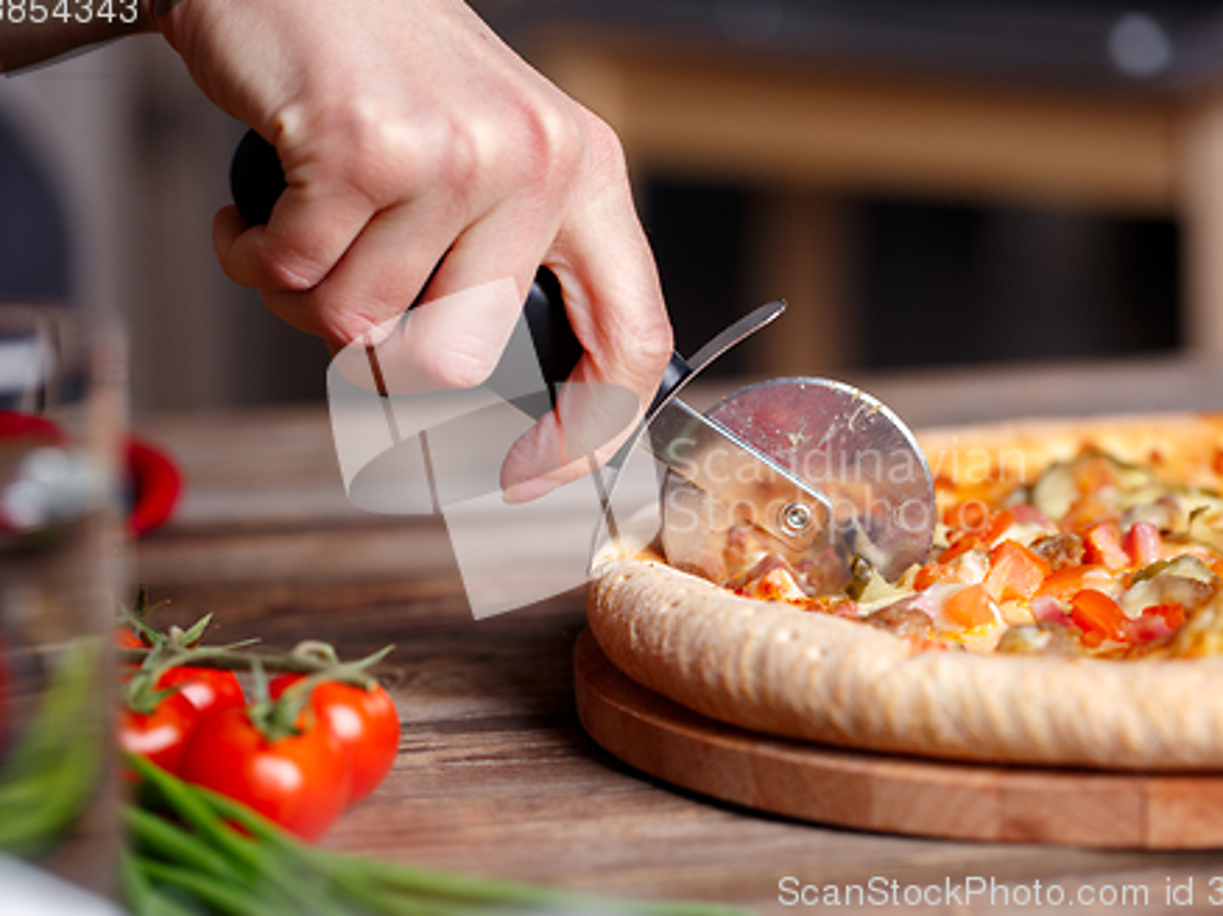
Judging true size rather than image size, which is larger, the cherry tomato near 272,772 or the black handle?
black handle
How long is the pizza cutter at its longest point? Give it in centimeters. No need to be exact. Digits only.
19
Which lies at a shorter distance from the camera: the pizza cutter or the cherry tomato near 272,772?
cherry tomato
How far is the black handle from me, looking through this camera? Give it in centimeters. No need to be exact. Digits only.
44
How wide must the gripper open to fit around the pizza cutter? Give it in centimeters. No need to be exact. Digits only.
7
